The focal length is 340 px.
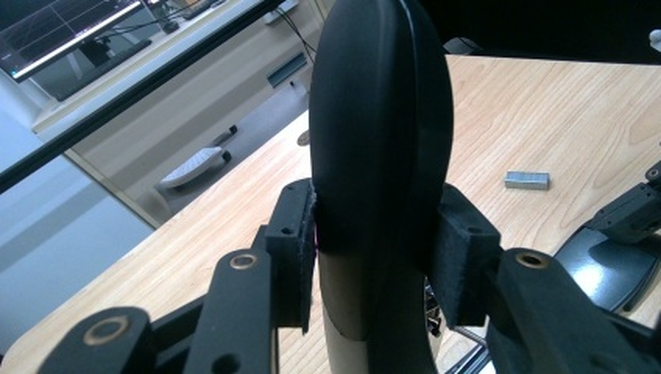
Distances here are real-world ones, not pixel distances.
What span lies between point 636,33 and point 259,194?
1.158m

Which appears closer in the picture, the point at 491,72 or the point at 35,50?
the point at 491,72

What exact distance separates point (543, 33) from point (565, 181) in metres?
1.134

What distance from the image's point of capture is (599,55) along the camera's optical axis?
1063 millimetres

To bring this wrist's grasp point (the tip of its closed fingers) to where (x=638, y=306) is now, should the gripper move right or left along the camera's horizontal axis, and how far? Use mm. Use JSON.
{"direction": "right", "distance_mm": 186}

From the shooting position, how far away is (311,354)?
28.7 centimetres

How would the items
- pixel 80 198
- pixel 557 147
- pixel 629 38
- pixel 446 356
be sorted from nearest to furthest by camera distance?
pixel 446 356 → pixel 557 147 → pixel 629 38 → pixel 80 198

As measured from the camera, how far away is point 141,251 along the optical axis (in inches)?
20.86

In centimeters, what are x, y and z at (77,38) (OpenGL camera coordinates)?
(-108.4, 63.3, -143.1)

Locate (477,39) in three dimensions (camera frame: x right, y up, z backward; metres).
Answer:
(0.607, 0.608, -1.393)

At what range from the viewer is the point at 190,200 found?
1.856 metres

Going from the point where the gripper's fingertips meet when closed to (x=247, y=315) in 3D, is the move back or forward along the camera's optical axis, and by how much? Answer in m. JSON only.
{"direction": "back", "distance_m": 0.059}

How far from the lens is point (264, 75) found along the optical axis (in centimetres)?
153.3

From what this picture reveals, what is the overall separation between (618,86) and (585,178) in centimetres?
13.6

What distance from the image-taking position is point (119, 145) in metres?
1.308

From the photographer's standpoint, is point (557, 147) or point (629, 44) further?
point (629, 44)

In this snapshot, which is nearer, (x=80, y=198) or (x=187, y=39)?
(x=187, y=39)

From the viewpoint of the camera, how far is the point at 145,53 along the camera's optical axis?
1287 mm

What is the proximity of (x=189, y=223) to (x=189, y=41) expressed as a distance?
2.760ft

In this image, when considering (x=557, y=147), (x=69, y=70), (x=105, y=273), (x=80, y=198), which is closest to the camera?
(x=557, y=147)

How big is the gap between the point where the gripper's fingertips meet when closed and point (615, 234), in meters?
0.214

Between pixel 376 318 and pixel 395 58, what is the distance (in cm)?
5.9

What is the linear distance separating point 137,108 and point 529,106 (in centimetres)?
135.1

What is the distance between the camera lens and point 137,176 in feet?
4.570

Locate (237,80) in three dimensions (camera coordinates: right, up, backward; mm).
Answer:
(-410, 465, -1479)

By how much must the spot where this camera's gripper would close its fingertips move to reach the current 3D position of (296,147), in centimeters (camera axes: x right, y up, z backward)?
(-6.5, 7.1, -43.3)

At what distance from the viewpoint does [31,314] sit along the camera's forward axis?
1298 millimetres
